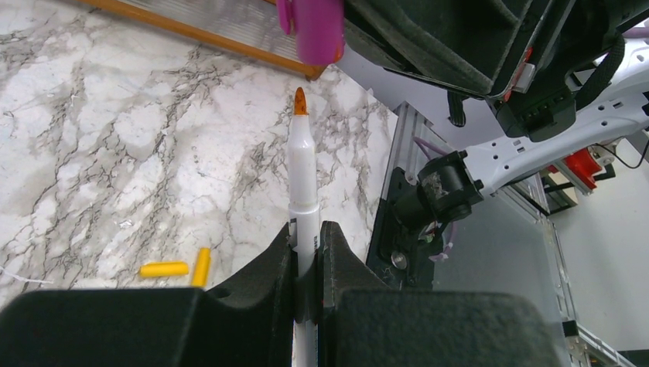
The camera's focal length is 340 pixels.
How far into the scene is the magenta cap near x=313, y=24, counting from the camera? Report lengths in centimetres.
7
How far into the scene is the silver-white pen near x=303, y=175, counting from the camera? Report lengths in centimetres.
10
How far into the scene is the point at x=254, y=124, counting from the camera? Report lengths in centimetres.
48
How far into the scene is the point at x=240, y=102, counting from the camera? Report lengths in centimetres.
48
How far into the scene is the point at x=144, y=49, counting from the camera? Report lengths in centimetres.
43
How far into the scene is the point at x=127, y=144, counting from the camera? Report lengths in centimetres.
36
